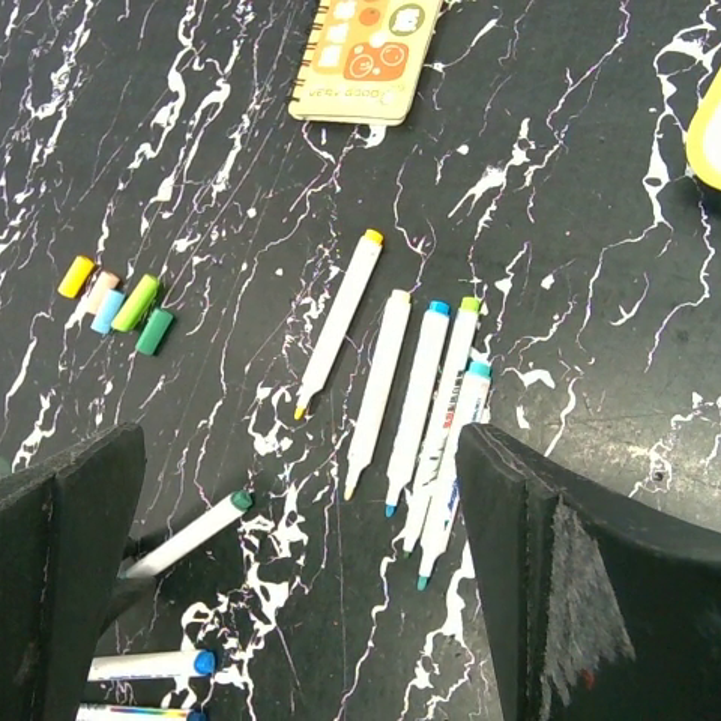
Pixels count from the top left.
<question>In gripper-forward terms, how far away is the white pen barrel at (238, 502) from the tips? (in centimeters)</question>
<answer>6.9</answer>
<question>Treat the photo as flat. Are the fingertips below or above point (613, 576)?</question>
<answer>above</answer>
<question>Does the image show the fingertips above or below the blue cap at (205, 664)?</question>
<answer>above</answer>
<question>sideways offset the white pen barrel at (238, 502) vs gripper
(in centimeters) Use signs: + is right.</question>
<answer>-4.3</answer>
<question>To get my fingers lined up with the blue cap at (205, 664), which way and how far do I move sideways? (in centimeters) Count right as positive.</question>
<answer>-6.1</answer>
